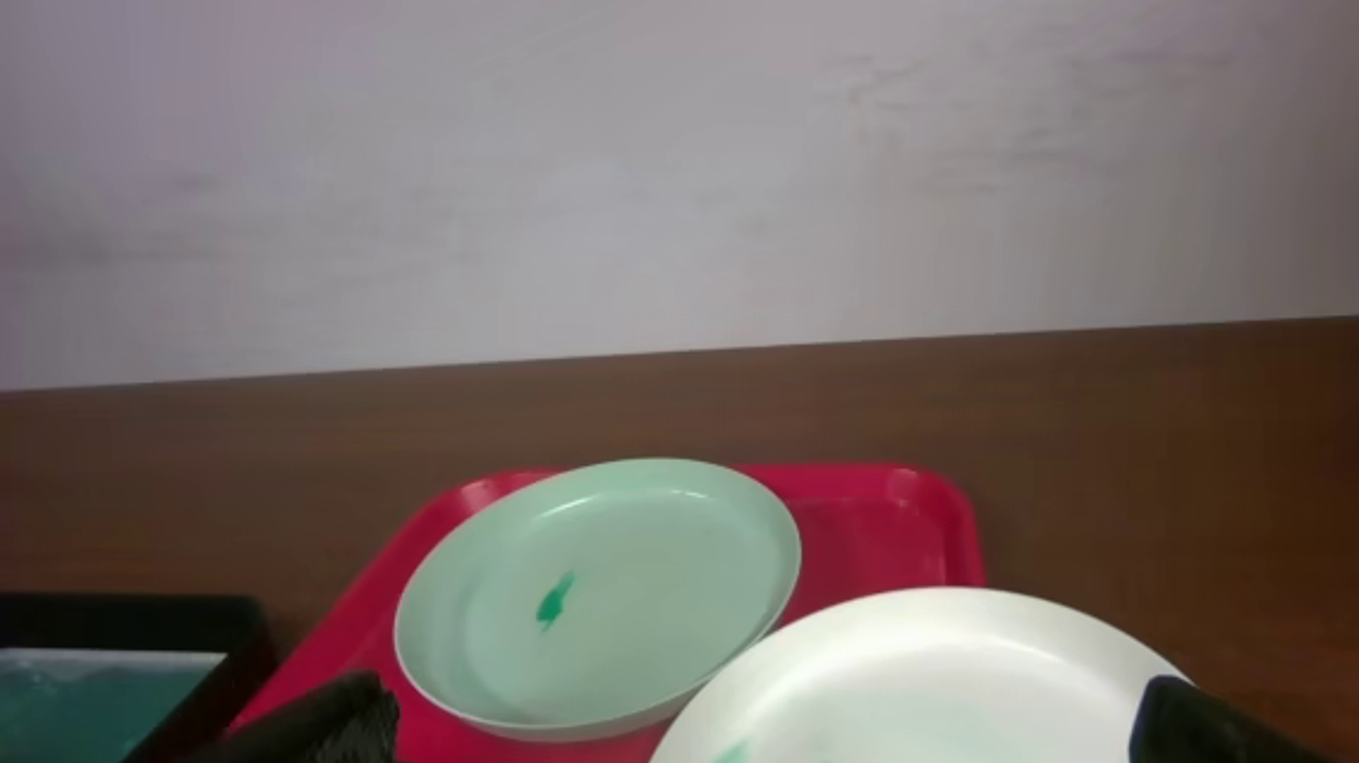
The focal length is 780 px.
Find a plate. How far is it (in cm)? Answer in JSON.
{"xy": [592, 594], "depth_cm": 38.1}
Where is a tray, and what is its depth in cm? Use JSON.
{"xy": [886, 517], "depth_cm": 41.1}
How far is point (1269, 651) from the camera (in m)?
0.310
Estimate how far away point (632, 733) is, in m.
0.306
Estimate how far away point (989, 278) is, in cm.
59.3
